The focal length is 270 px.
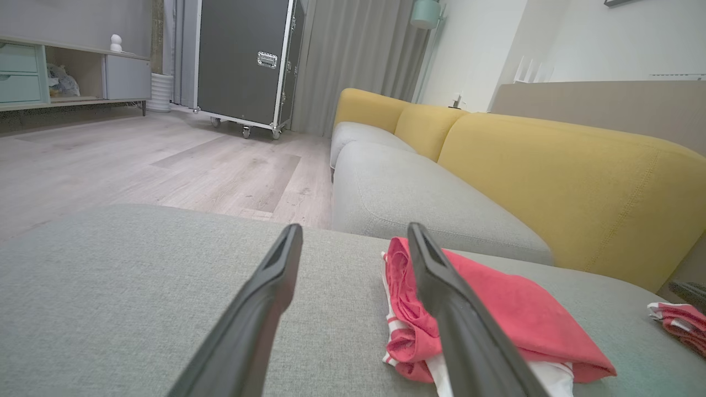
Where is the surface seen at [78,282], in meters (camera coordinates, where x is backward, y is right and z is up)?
(-0.223, -0.238, -0.063)

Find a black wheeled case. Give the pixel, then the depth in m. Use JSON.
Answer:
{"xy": [242, 60], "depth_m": 2.223}

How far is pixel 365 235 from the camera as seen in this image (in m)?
0.636

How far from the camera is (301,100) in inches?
134.94

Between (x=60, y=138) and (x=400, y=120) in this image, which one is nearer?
(x=60, y=138)

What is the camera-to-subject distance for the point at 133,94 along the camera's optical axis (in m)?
2.154

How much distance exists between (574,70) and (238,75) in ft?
7.821

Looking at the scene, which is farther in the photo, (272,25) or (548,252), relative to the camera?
(272,25)

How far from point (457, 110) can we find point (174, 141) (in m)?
1.956

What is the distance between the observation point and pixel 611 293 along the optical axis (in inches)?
17.51

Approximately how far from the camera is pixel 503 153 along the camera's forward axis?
1080mm

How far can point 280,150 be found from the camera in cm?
239.4

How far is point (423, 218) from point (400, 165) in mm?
486

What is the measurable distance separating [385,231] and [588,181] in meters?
0.583

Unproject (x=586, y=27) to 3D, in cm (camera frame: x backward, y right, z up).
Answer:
(-141.7, 130.4, 101.9)

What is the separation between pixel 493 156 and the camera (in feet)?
3.712

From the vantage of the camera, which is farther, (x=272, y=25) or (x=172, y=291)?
(x=272, y=25)

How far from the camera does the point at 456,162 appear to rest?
1.446m

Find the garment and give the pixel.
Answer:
(497, 309)
